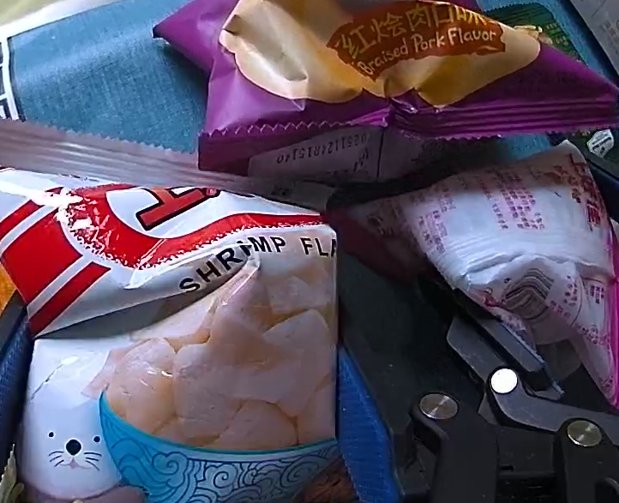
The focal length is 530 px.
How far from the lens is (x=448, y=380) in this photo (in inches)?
7.34

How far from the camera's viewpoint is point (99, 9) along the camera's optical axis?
0.235 m

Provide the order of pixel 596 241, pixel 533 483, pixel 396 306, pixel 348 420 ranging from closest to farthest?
pixel 533 483, pixel 348 420, pixel 596 241, pixel 396 306

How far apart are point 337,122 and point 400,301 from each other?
8.8cm

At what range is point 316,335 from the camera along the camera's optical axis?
4.30 inches

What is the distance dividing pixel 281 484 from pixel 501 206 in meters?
0.105

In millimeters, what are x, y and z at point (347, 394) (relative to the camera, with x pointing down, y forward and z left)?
(29, 104, -9)

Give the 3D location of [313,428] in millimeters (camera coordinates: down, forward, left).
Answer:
(37, 108, -2)

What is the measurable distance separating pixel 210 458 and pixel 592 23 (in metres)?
0.288

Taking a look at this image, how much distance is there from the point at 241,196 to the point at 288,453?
2.30 inches

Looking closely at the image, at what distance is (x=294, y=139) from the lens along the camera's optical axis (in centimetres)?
12.5

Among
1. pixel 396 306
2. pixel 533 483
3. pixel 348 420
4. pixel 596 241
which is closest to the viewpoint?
pixel 533 483

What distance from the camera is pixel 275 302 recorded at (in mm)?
104

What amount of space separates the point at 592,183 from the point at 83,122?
20.7 centimetres

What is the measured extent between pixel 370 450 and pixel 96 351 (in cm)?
5.5

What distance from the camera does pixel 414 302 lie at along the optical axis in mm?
194

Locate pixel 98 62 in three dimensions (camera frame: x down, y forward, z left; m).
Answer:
(-0.084, 0.211, 0.093)

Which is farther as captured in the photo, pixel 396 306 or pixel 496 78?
pixel 396 306

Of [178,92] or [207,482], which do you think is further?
[178,92]

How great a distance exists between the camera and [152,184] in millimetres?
118

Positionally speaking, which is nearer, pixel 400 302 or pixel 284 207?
pixel 284 207

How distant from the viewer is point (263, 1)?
12.5cm

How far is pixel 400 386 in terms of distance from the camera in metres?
0.097
